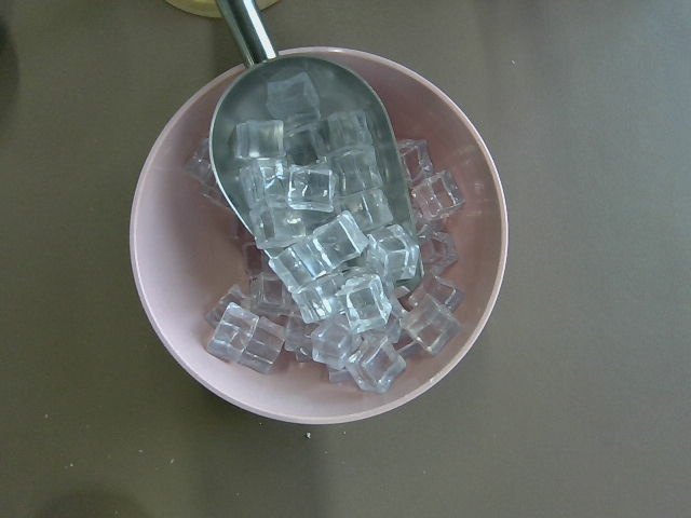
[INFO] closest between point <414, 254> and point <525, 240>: point <414, 254>
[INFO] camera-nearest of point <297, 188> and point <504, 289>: point <297, 188>
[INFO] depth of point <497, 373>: 348 mm
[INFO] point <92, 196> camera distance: 368 mm
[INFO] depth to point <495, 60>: 362 mm
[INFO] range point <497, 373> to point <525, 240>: 96 mm
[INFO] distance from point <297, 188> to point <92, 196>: 187 mm
